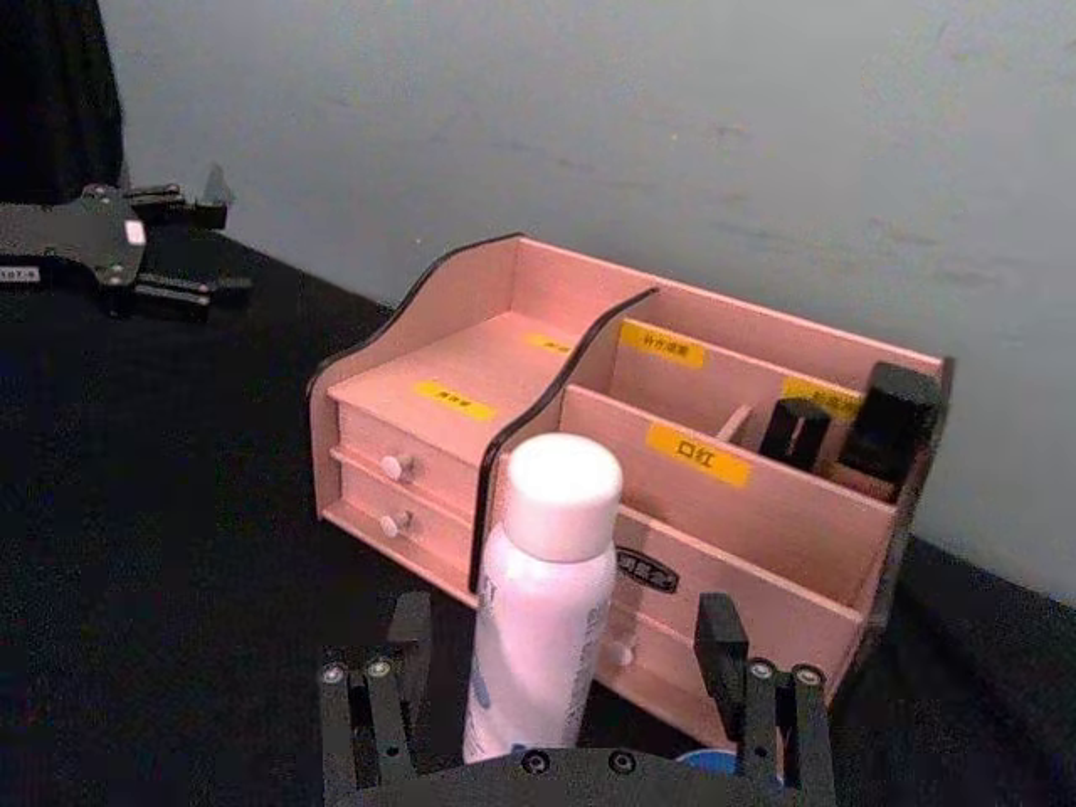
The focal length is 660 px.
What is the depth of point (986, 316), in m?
0.381
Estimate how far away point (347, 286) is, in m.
0.712
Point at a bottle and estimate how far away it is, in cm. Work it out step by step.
Pixel: (540, 589)
Opposite edges: (480, 594), (609, 608)
Size in the image = √((609 - 480)² + (608 - 594)²) = 130 px
Actual size ≈ 4.1 cm
Distance from the camera = focal length · actual size / size in the image = 660 · 4.1 / 130 = 20.8 cm
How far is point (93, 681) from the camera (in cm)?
27.7
